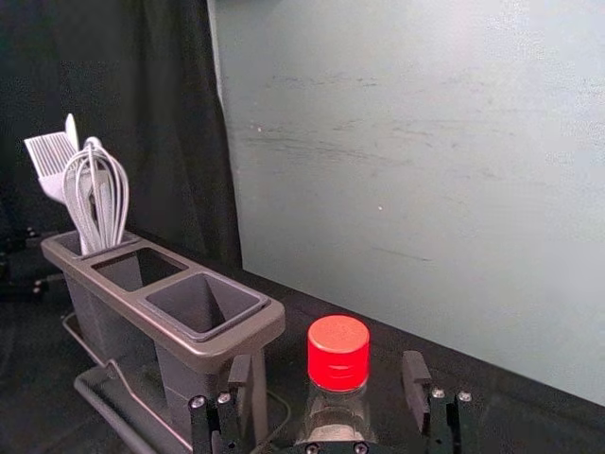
1. farther from camera: pixel (129, 260) or the red-capped bottle at (339, 353)? Answer in JSON.
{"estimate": "pixel (129, 260)"}
2. pixel (576, 77) or pixel (248, 180) nearer to camera
Answer in JSON.
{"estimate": "pixel (576, 77)"}
3. Compared with pixel (153, 273), is pixel (293, 427) closer to the camera? Answer in JSON.
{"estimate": false}
4. Give the 3D distance separating pixel (153, 273) and the red-capped bottle at (339, 353). Measure in mm. Answer in JSON.
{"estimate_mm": 179}
5. In this picture, how far from the camera is pixel (26, 45)? Measure in mm. Answer in JSON.
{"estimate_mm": 692}
6. Quick sanity check: pixel (208, 271) more than 100 mm out from the camera? Answer in JSON.
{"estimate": true}
7. If you stretched a string from pixel (576, 77) straight to pixel (129, 260), how long would it be? Measure in mm. Answer in JSON.
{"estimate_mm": 604}
